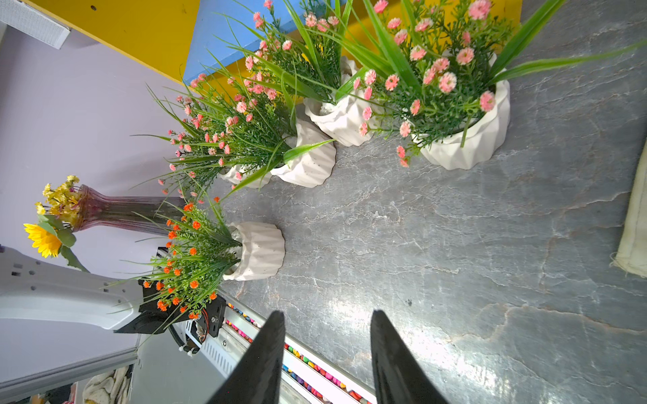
> Estimate how far from the lens the white faceted pot @ [340, 122] is. In inches, please. Just the number.
11.3
> Looking at the image, how far left or right of the fingertips is the white faceted pot @ [340, 122] in inches? Just the number. Use signs: + is right.
0.6
